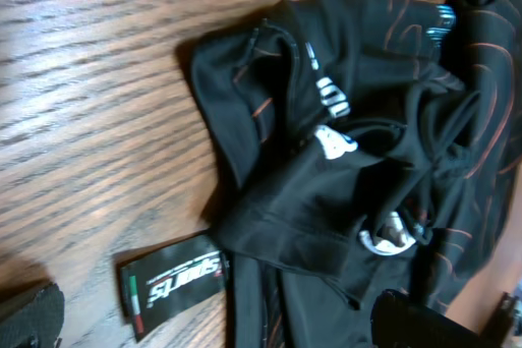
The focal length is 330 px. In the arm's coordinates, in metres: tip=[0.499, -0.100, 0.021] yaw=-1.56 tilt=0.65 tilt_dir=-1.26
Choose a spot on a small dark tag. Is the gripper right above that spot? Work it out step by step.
Small dark tag: pixel (171, 279)
Going straight down, the gripper lands at: (167, 260)
Offset right in the image ≈ 0.001 m
Offset up in the image ≈ -0.008 m
Image right, in the arm's axes = (cos(yaw), sin(yaw)) = (cos(-1.56), sin(-1.56)) = (0.011, -1.000)
Image up, in the arm's axes = (-sin(yaw), cos(yaw)) = (1.000, 0.011)
Move = offset right * image right + offset up * image up = 0.001 * (0.011, -1.000) + (-0.008) * (1.000, 0.011) = (-0.008, -0.001) m
New position = tip + move = (0.499, -0.100) + (-0.008, -0.001) = (0.491, -0.101) m
Distance to move = sqrt((-0.008)^2 + (-0.001)^2) = 0.008 m
Lined up (within 0.02 m)? 0.008 < 0.02, so yes
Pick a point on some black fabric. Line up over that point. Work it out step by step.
Black fabric: pixel (443, 123)
Going straight down, the gripper lands at: (167, 260)
Offset right in the image ≈ 0.122 m
Offset up in the image ≈ 0.046 m
Image right, in the arm's axes = (cos(yaw), sin(yaw)) = (cos(-1.56), sin(-1.56)) = (0.011, -1.000)
Image up, in the arm's axes = (-sin(yaw), cos(yaw)) = (1.000, 0.011)
Move = offset right * image right + offset up * image up = 0.122 * (0.011, -1.000) + 0.046 * (1.000, 0.011) = (0.047, -0.121) m
New position = tip + move = (0.499, -0.100) + (0.047, -0.121) = (0.546, -0.221) m
Distance to move = sqrt(0.047^2 + (-0.121)^2) = 0.130 m
Lined up already (within 0.02 m)? 0.130 >= 0.02, so no
